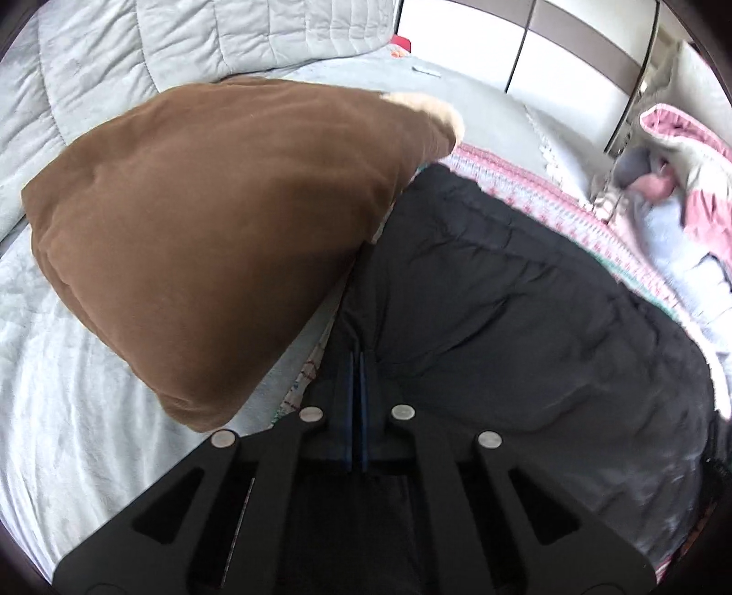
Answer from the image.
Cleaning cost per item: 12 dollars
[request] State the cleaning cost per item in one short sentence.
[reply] The cleaning cost per item is 12 dollars.
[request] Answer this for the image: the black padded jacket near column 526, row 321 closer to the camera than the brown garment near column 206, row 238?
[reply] No.
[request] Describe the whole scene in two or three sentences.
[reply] A large brown fabric item and a puffy black fabric item lie on a pale quilted surface that looks like a bed. A strip of pink patterned cloth and some pink, white and grey soft items are at the right. The dark arms of a gripper reach in from the bottom.
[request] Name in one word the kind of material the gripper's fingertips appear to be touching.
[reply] Fabric
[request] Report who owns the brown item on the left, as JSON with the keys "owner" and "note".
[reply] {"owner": null, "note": "The photo can't show who owns it."}
